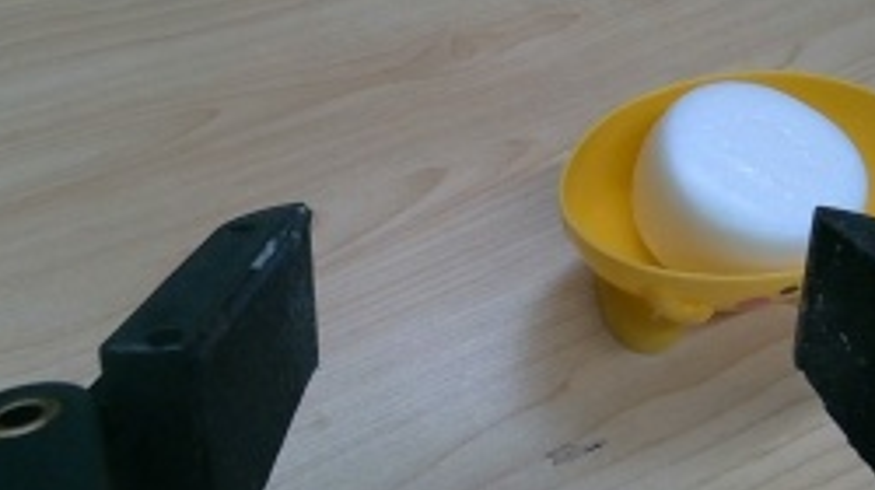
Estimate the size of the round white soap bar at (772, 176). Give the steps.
Real span: about 6.6 cm
Opposite edges: (635, 176), (866, 176)
Span in the image = 866 - 635 = 231 px
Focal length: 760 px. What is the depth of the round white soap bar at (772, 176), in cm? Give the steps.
Distance = focal length * real span / span in the image = 760 * 6.6 / 231 = 21.7 cm
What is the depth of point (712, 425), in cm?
23.7
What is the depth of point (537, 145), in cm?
29.7
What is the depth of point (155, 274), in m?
0.250
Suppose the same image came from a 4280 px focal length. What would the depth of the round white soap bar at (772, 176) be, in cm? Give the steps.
Distance = focal length * real span / span in the image = 4280 * 6.6 / 231 = 122.3 cm
